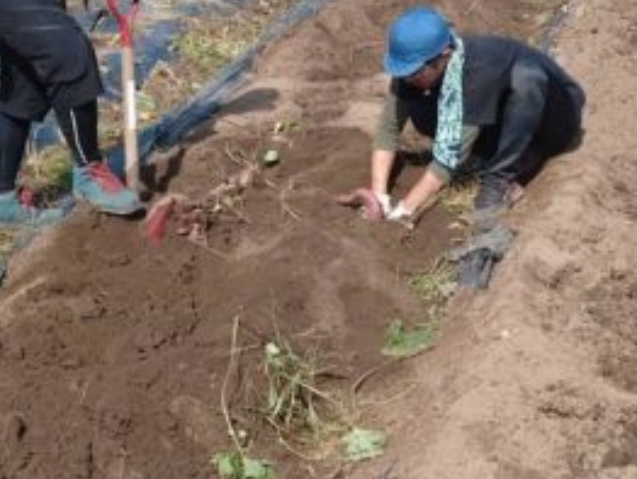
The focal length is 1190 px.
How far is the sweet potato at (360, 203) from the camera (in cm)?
502.9
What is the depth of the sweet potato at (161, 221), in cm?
480.5
